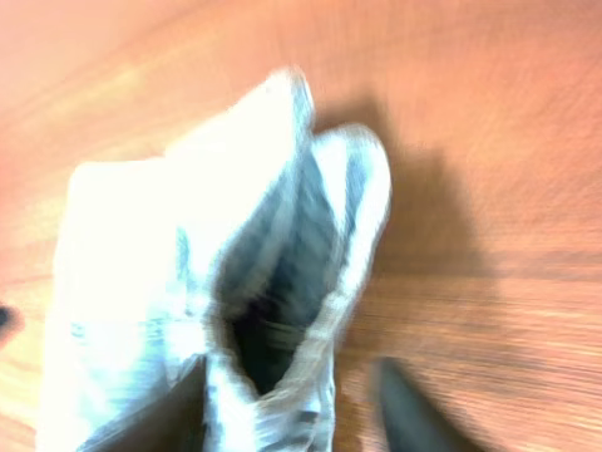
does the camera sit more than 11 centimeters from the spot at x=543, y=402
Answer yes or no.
Yes

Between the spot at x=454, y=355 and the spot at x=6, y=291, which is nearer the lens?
The spot at x=454, y=355

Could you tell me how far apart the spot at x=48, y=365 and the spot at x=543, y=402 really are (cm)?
Roughly 41.1 centimeters

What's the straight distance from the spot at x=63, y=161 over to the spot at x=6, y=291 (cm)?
Roughly 16.9 centimeters

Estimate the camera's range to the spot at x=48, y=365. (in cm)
Roughly 38.6 centimeters

